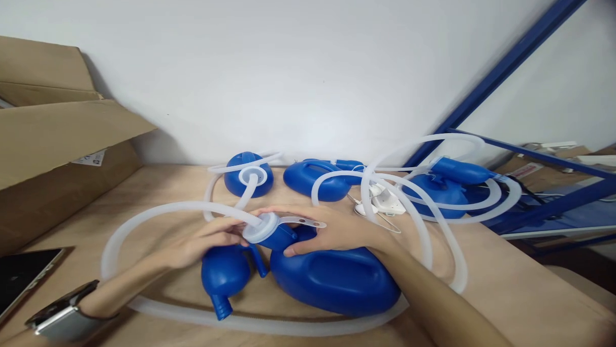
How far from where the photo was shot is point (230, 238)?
20.1cm

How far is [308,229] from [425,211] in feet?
1.26

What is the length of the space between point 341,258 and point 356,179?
27.4cm

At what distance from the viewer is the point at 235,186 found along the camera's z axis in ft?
1.31

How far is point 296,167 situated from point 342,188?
0.15 m

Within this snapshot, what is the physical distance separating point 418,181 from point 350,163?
222mm

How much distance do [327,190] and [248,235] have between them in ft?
0.88

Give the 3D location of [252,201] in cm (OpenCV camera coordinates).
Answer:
(-15.7, 10.2, 42.6)

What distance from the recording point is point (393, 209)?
475mm

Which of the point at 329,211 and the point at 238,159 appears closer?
the point at 329,211

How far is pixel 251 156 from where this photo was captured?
425mm

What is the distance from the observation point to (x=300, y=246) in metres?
0.22

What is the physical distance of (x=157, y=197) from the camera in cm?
37.2

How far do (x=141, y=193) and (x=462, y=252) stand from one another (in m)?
0.82

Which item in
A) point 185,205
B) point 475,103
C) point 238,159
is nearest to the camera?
point 185,205

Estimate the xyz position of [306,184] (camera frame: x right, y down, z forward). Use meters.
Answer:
(-0.006, 0.042, 0.464)

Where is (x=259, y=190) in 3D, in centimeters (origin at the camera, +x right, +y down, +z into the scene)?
(-14.0, 6.6, 43.7)

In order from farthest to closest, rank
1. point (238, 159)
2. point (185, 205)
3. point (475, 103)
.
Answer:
point (475, 103)
point (238, 159)
point (185, 205)

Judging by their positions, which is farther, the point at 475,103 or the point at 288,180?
the point at 475,103

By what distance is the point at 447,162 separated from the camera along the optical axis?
1.554ft

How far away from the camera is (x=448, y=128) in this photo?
0.63 meters

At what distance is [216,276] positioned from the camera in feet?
0.72
